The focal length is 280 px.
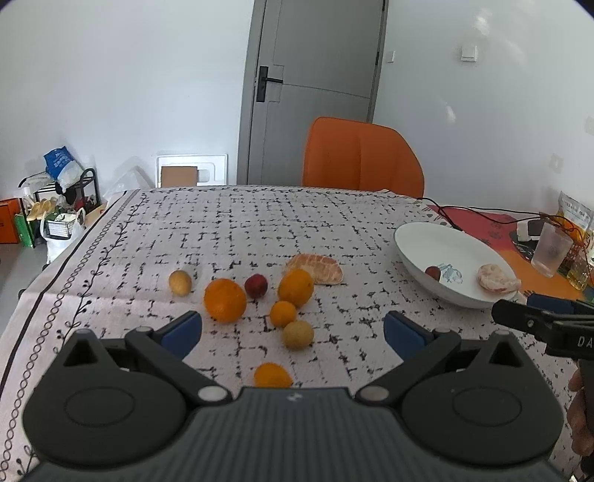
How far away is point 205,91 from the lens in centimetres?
143.2

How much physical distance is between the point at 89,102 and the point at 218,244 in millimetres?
1775

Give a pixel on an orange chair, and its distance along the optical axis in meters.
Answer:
(362, 156), 0.903 meters

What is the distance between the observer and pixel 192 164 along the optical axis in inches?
63.89

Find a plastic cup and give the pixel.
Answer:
[551,248]

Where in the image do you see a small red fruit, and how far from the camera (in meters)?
(255,286), 0.281 meters

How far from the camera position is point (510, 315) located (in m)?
0.156

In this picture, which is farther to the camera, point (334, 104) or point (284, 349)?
point (334, 104)

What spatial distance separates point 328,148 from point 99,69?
160.8cm

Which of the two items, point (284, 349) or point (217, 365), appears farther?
point (284, 349)

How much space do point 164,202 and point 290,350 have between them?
0.378m

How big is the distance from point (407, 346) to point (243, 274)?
0.786 ft

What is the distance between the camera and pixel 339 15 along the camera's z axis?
1303mm

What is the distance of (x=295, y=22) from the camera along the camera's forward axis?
129.2 cm

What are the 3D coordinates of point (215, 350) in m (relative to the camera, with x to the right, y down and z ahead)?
(-0.068, 0.090, 0.223)

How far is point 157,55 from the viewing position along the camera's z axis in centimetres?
122.1

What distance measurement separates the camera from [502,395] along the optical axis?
4.7cm

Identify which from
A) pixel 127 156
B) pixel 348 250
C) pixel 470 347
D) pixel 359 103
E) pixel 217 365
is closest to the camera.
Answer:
pixel 470 347

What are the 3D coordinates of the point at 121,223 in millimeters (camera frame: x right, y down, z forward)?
(-283, -40, 387)

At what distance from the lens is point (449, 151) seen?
1.081m

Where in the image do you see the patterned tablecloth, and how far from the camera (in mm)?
[260,230], 406 mm
